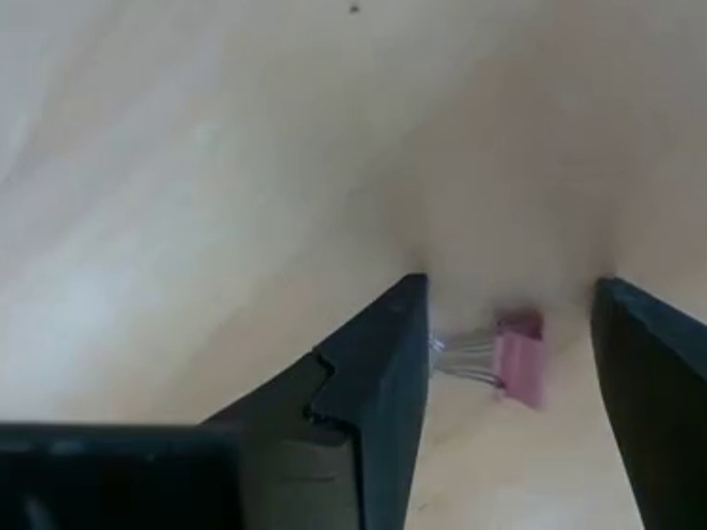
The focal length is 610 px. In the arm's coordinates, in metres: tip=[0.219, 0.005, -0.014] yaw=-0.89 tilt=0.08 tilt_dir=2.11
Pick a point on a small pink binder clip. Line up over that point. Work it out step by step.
Small pink binder clip: at (513, 358)
Spot straight below the gripper: (495, 284)
Error right in the picture ≈ 0.004 m
Error up in the picture ≈ -0.016 m
Picture right, in the arm's axes = (cos(yaw), sin(yaw)) = (cos(-0.89), sin(-0.89)) = (0.629, -0.777)
Picture up, in the arm's axes = (-sin(yaw), cos(yaw)) = (0.777, 0.629)
Move = error right * picture right + error up * picture up = 0.004 * (0.629, -0.777) + (-0.016) * (0.777, 0.629) = (-0.010, -0.013) m
Goal = tip + move = (0.219, 0.005) + (-0.010, -0.013) = (0.209, -0.008) m
Length of the move = sqrt((-0.010)^2 + (-0.013)^2) = 0.016 m
Lined up before moving (within 0.02 m)? 0.016 < 0.02, so yes
